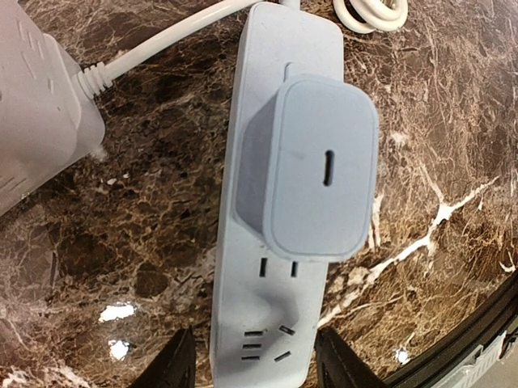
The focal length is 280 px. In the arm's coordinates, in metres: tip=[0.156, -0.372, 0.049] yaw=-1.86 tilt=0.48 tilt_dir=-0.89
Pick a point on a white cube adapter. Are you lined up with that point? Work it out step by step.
White cube adapter: pixel (297, 196)
Spot straight below the gripper: (252, 331)
Gap right in the image ≈ 0.000 m
Gap up in the image ≈ 0.054 m
Image right, in the arm's axes = (cos(yaw), sin(yaw)) = (cos(-1.86), sin(-1.86)) = (-0.285, -0.958)
Image up, in the arm's axes = (-sin(yaw), cos(yaw)) = (0.958, -0.285)
Move = gap right × image right + gap up × image up = 0.000 × (-0.285, -0.958) + 0.054 × (0.958, -0.285) = (0.052, -0.015) m
New position = tip + move = (0.156, -0.372) + (0.052, -0.015) = (0.208, -0.387) m
Distance to move = √(0.052² + (-0.015)²) = 0.054 m
Lined up (within 0.02 m)? 0.054 ≥ 0.02, so no
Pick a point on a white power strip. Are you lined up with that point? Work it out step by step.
White power strip: pixel (53, 125)
Spot straight below the gripper: (252, 331)
Gap right in the image ≈ -0.059 m
Gap up in the image ≈ 0.074 m
Image right, in the arm's axes = (cos(yaw), sin(yaw)) = (cos(-1.86), sin(-1.86)) = (-0.285, -0.958)
Image up, in the arm's axes = (-sin(yaw), cos(yaw)) = (0.958, -0.285)
Move = gap right × image right + gap up × image up = -0.059 × (-0.285, -0.958) + 0.074 × (0.958, -0.285) = (0.088, 0.035) m
New position = tip + move = (0.156, -0.372) + (0.088, 0.035) = (0.244, -0.337) m
Distance to move = √(0.088² + 0.035²) = 0.095 m
Lined up (within 0.02 m)? 0.095 ≥ 0.02, so no
